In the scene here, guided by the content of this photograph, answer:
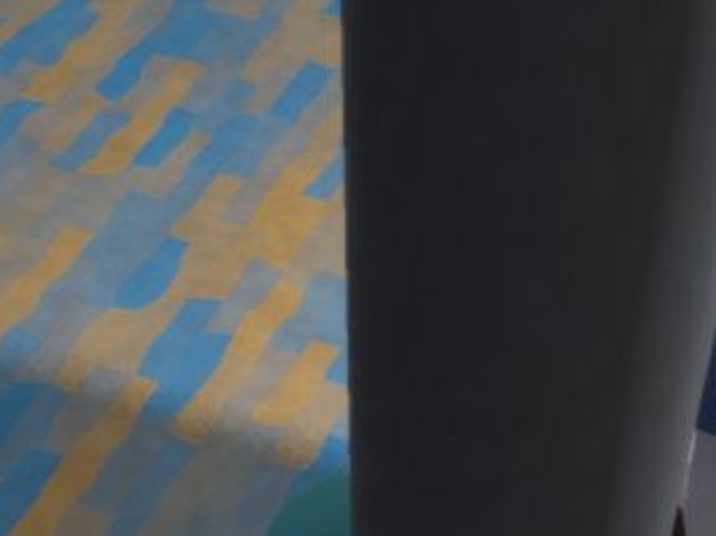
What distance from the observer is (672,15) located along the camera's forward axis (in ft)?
0.808

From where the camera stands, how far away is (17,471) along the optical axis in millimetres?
1776

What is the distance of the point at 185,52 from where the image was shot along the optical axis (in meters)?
2.341

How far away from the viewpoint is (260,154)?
85.18 inches
